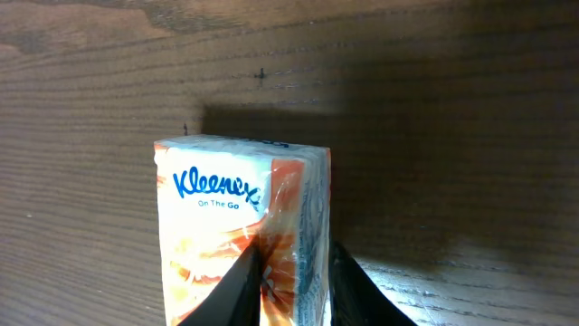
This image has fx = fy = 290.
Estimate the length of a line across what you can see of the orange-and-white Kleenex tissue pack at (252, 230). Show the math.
Physical size ≈ 5.6 cm
Endpoints: (159, 230), (328, 230)
Size in the image = 328 − 159 = 169 px
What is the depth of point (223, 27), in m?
0.104
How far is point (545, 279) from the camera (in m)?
0.083
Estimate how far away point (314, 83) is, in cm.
9.7
